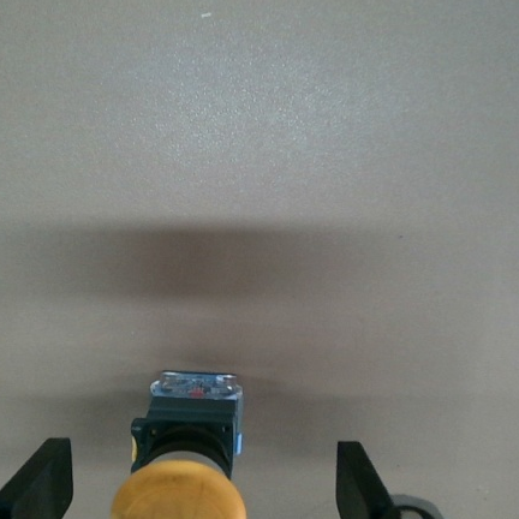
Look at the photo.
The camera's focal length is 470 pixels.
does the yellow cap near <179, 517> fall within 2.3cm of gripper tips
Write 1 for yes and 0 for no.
0
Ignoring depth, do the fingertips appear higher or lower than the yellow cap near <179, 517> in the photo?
higher
